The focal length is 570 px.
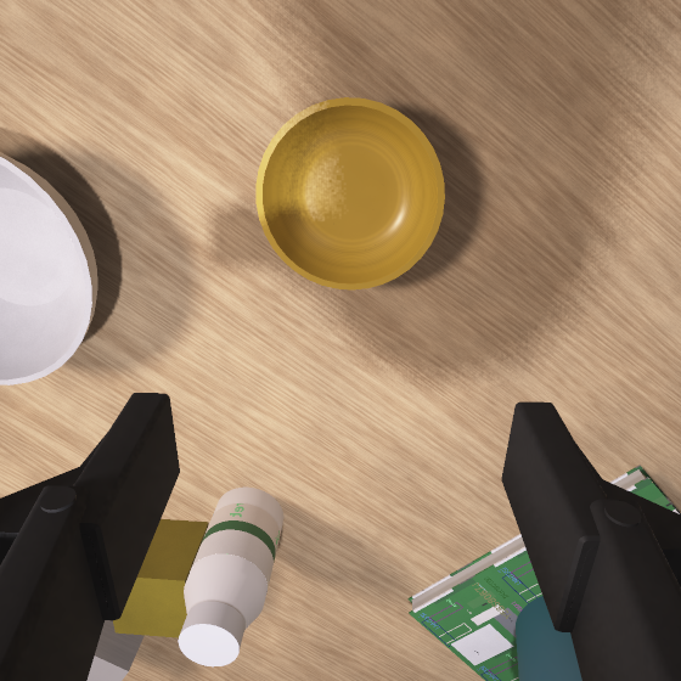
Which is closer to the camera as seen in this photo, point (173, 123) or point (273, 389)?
point (173, 123)

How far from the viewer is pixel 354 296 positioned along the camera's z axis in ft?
0.96

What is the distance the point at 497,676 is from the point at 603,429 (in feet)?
0.65

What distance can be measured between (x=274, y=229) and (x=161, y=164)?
6.5 centimetres

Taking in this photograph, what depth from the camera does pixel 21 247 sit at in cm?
29.1

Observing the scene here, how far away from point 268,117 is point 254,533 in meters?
0.22

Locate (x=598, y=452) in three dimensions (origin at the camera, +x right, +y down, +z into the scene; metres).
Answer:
(0.147, 0.064, 0.322)

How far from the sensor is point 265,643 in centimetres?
40.7

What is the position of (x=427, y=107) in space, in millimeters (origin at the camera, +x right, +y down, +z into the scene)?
(39, -104, 254)

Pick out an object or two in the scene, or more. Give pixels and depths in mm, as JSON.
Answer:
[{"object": "bowl", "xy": [350, 193], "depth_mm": 268}, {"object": "bottle", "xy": [230, 575], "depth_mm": 289}, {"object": "cube", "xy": [163, 581], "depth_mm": 322}]

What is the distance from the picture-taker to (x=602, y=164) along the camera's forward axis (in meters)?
0.26

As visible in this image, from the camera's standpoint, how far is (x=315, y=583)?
37.9cm

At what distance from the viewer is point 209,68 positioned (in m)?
0.25

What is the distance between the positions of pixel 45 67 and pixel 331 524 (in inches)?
11.44

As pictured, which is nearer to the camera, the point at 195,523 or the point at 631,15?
the point at 631,15

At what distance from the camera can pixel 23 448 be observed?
350 mm

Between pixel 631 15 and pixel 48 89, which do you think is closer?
pixel 631 15

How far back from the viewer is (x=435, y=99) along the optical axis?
25.2cm
